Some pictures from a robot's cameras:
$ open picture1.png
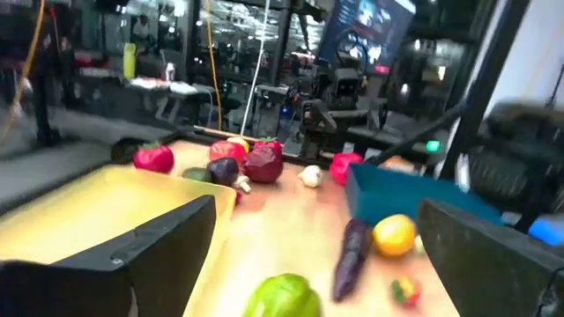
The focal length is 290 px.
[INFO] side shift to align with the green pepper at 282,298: 12 millimeters left
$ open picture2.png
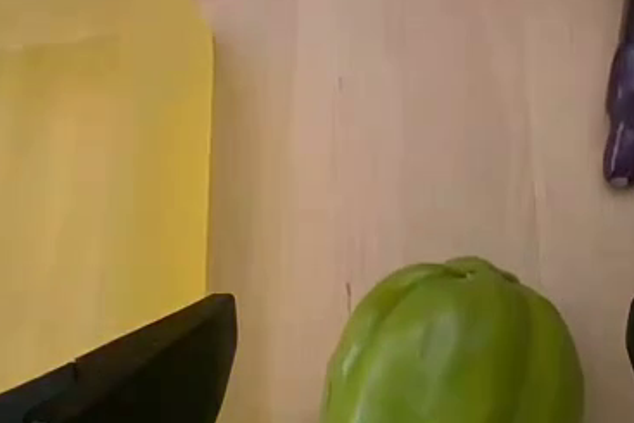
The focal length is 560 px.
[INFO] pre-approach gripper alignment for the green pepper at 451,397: 5 millimeters right, then 30 millimeters down
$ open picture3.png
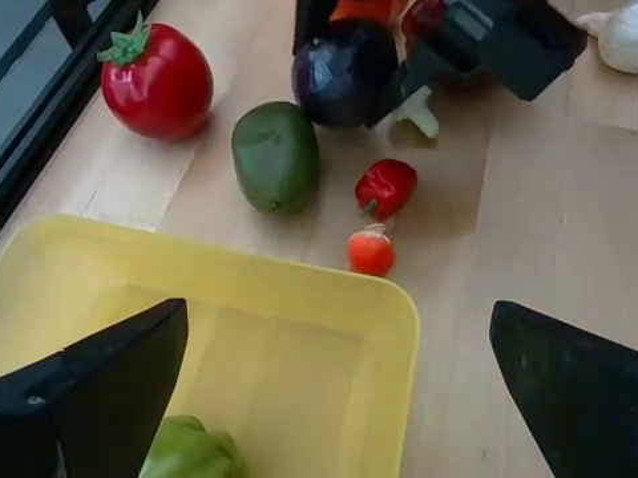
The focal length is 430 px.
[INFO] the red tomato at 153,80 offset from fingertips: 100 millimeters left, then 60 millimeters up, then 174 millimeters forward
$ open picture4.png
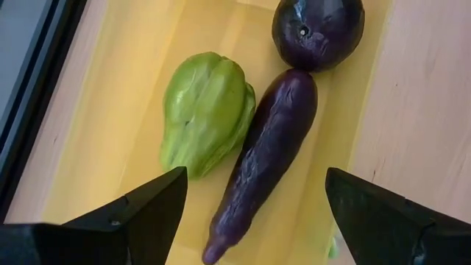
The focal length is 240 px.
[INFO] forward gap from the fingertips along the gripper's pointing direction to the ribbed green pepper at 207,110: 64 millimeters
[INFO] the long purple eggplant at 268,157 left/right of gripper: right
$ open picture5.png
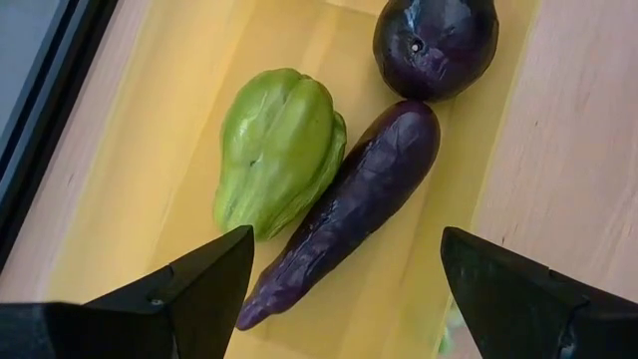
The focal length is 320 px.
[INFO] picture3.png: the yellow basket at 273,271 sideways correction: 25 millimeters left
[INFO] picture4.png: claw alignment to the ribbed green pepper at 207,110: 31 millimeters left, then 15 millimeters up
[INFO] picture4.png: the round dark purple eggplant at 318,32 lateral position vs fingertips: 46 millimeters right
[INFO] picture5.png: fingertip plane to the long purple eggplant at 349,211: 69 millimeters
